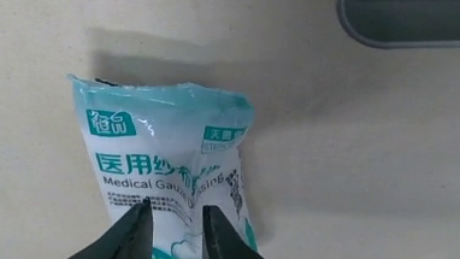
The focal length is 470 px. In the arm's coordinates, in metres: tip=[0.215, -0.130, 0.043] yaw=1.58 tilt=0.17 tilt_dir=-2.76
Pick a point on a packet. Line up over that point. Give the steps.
Packet: at (163, 142)
Going straight down, the gripper lands at: (178, 192)
Gap right in the image: about -0.004 m
Gap up in the image: about 0.021 m
Image right, in the arm's axes = (cos(yaw), sin(yaw)) = (cos(1.58), sin(1.58)) = (-0.009, 1.000)
Image up, in the arm's axes = (-sin(yaw), cos(yaw)) = (-1.000, -0.009)
Move = gap right * image right + gap up * image up = -0.004 * (-0.009, 1.000) + 0.021 * (-1.000, -0.009) = (-0.021, -0.004) m
Target = tip + move = (0.215, -0.130) + (-0.021, -0.004) = (0.194, -0.134) m
Distance to move = sqrt((-0.021)^2 + (-0.004)^2) = 0.021 m
Lined up before the move (within 0.02 m)? 0.021 >= 0.02, so no
